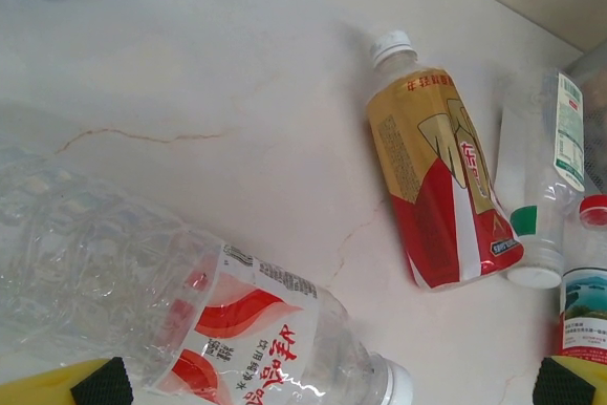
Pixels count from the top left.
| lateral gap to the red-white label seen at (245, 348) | left 30 mm |
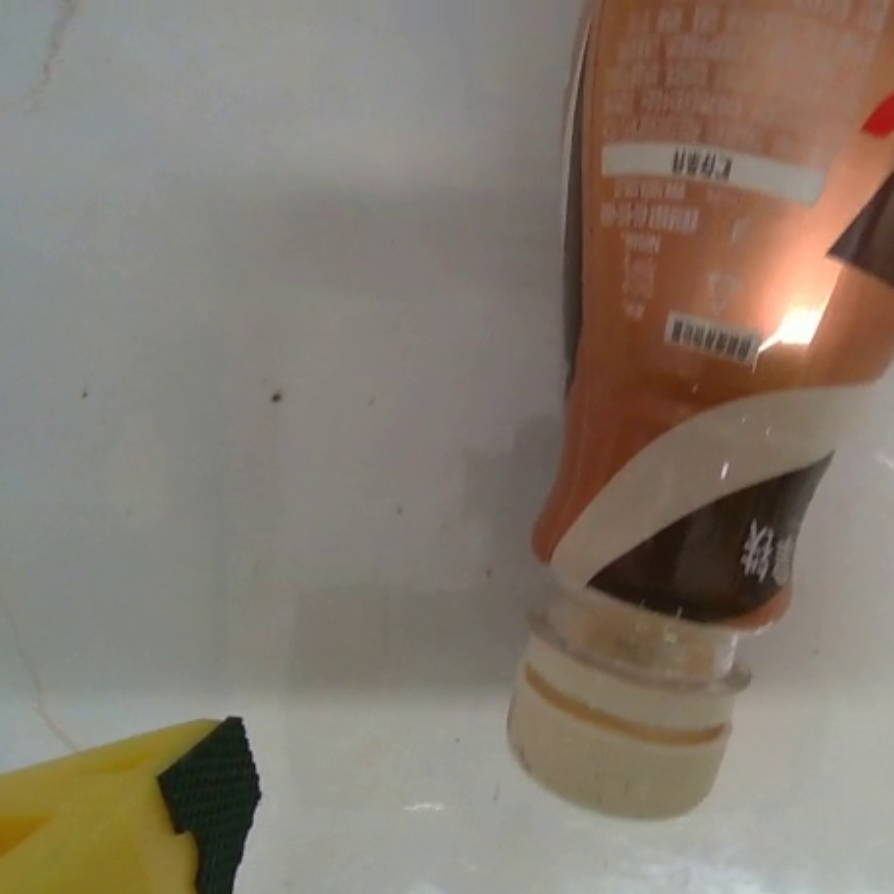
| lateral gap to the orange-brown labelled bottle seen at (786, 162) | right 22 mm |
